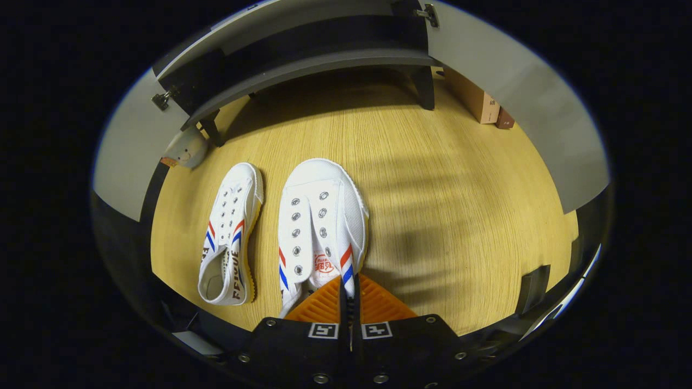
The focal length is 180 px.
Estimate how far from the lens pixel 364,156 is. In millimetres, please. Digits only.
218
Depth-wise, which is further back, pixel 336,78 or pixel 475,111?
pixel 336,78
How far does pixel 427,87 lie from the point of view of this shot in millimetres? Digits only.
204
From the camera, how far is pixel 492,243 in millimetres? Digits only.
138
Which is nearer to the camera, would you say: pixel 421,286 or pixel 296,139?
pixel 421,286
